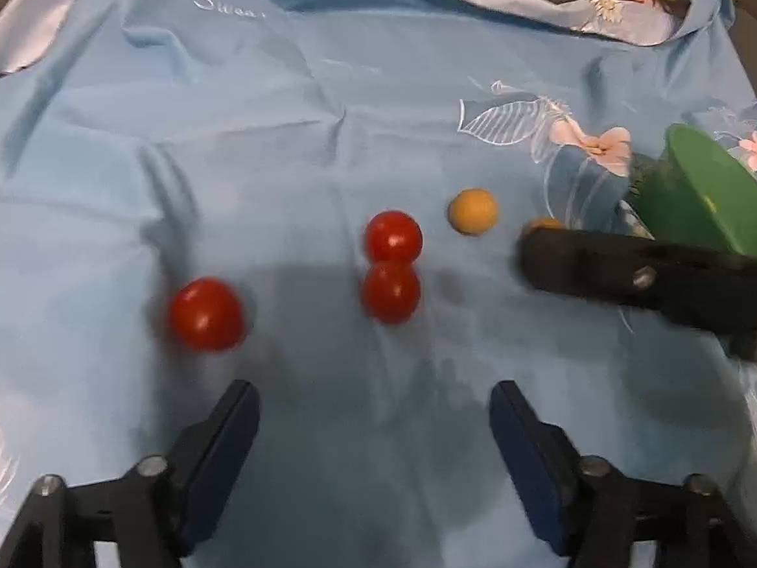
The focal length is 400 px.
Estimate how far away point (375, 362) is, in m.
0.17
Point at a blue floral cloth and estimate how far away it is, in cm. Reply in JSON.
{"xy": [233, 90], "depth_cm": 21.9}
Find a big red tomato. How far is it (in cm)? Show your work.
Pixel: (391, 233)
Edges: (365, 235), (422, 237)
Size in the image = √((422 − 365)² + (237 − 235)²) = 57 px
Real size ≈ 2.8 cm
Distance from the camera = focal length × real size ÷ size in the image = 400 × 2.8 ÷ 57 = 19.6 cm
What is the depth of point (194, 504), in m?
0.07
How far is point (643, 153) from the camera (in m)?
0.35
